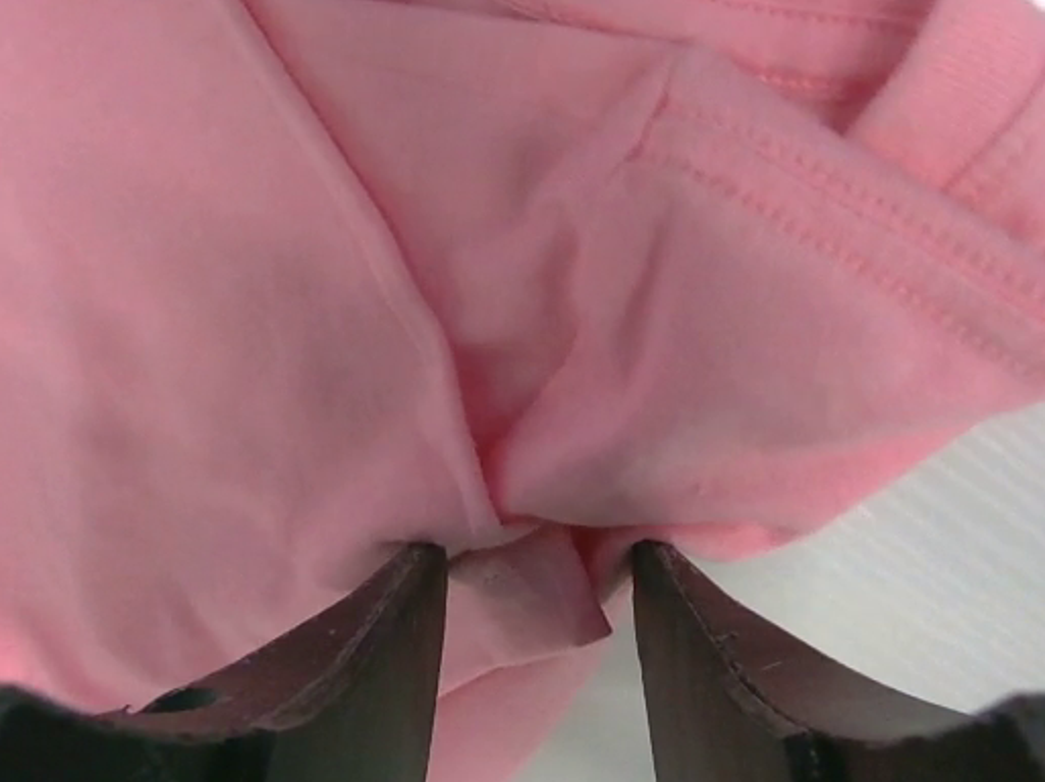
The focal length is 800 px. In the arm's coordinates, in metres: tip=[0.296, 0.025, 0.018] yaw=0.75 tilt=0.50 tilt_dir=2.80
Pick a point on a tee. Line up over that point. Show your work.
Tee: at (251, 277)
Spot straight below the gripper: (538, 555)
Error right in the image ≈ -0.048 m
Error up in the image ≈ 0.051 m
Image right, in the arm's axes = (cos(yaw), sin(yaw)) = (cos(0.75), sin(0.75)) = (0.732, 0.682)
Image up, in the arm's axes = (-sin(yaw), cos(yaw)) = (-0.682, 0.732)
Move = error right × image right + error up × image up = -0.048 × (0.732, 0.682) + 0.051 × (-0.682, 0.732) = (-0.070, 0.005) m
Goal = tip + move = (0.296, 0.025) + (-0.070, 0.005) = (0.226, 0.030) m
Length of the move = √((-0.070)² + 0.005²) = 0.070 m
Lined up to begin with (within 0.02 m)? 0.070 ≥ 0.02, so no
